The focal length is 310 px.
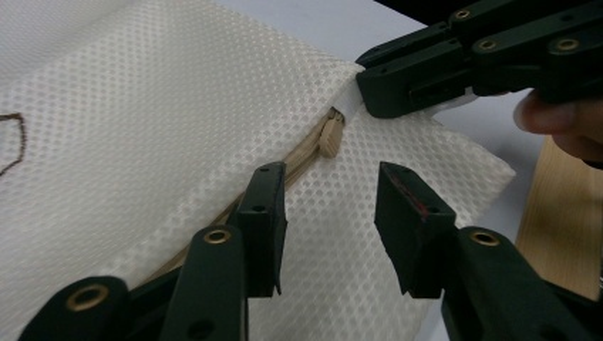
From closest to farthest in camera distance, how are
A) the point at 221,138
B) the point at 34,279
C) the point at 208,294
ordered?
the point at 208,294, the point at 34,279, the point at 221,138

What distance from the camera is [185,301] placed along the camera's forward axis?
51 mm

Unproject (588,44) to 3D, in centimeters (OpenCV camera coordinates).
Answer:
(9.9, -4.4, 10.6)

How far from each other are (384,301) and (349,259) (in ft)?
0.073

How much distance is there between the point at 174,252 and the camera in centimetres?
10.1

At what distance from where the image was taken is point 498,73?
12.6 cm

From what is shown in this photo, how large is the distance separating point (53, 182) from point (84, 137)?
29 mm

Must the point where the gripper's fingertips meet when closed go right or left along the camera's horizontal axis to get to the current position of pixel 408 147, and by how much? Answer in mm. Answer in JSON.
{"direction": "right", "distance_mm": 45}

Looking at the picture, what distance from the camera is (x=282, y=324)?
0.117 metres

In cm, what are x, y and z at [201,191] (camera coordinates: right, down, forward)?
(-3.5, 0.7, 10.9)

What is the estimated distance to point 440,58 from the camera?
132mm

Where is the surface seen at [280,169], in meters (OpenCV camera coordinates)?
(-0.006, 0.000, 0.095)

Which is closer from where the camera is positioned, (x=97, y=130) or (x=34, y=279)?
(x=34, y=279)

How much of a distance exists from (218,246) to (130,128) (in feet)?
0.452

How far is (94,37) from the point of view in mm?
200

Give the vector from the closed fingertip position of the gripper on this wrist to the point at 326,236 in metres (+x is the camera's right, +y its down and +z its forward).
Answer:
(0.001, 0.021, 0.021)

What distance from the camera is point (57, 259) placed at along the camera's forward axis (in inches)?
4.94

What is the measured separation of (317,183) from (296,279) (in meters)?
0.042

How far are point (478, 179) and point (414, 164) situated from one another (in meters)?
0.030

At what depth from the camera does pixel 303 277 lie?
126mm

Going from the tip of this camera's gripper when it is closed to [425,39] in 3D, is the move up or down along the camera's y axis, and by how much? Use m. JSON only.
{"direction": "up", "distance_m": 0.071}

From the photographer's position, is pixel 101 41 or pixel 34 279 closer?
pixel 34 279

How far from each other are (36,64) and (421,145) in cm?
22.3

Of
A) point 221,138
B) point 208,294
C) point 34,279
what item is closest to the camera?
point 208,294

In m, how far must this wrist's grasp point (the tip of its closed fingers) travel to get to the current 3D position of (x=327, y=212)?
0.027

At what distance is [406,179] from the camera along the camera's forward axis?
3.38 inches

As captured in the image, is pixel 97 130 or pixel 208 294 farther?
pixel 97 130
